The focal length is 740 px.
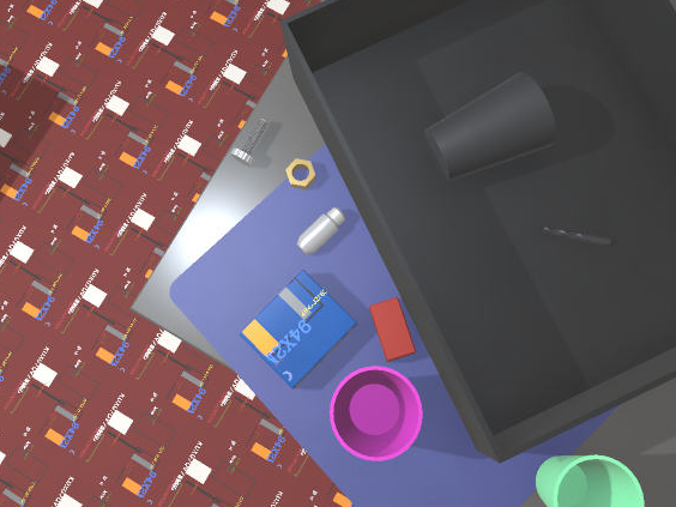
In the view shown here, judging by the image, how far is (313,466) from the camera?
1316 millimetres

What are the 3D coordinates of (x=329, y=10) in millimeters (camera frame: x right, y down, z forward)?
(-8, -211, 639)

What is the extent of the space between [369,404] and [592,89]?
0.38 meters

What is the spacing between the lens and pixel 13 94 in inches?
57.43

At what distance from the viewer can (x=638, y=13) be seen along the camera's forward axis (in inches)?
26.07

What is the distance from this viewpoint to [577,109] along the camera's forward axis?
72.8 cm

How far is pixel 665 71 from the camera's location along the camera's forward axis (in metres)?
0.66

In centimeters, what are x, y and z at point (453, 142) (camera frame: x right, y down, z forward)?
(10.3, -9.9, 65.9)

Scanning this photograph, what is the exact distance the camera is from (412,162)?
0.72 m

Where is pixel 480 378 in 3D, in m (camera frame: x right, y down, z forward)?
(0.131, 0.115, 0.686)

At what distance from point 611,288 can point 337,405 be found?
284 millimetres

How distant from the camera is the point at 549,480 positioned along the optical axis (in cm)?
60.1

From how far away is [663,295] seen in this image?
694 millimetres

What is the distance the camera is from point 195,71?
1.45 metres
